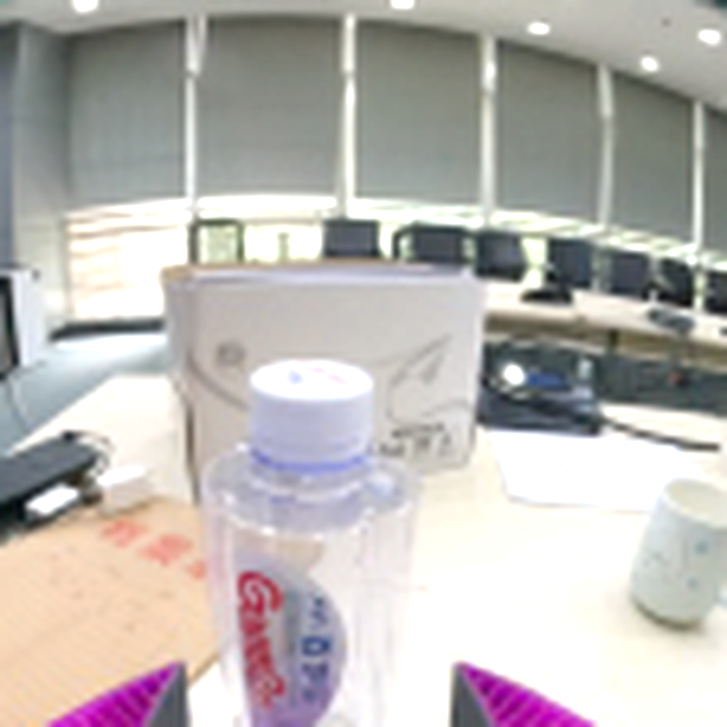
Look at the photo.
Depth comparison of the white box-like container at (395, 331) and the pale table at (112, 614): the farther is the white box-like container.
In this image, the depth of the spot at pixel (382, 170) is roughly 509.5 centimeters.
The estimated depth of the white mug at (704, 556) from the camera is 34.5 centimeters.
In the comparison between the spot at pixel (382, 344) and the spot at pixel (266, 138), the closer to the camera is the spot at pixel (382, 344).
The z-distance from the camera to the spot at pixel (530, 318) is 188.9 centimeters.
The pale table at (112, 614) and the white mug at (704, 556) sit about 44.9 centimeters from each other.
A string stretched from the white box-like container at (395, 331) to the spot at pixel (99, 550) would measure 34.8 centimeters.
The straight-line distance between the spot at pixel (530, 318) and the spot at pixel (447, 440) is 137.7 centimeters.
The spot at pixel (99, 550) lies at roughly 43.6 centimeters from the camera.
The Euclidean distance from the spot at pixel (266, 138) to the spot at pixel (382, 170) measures 110.4 centimeters.
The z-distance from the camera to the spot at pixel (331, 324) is 52.8 centimeters.
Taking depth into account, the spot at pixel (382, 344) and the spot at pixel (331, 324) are 5.8 centimeters apart.
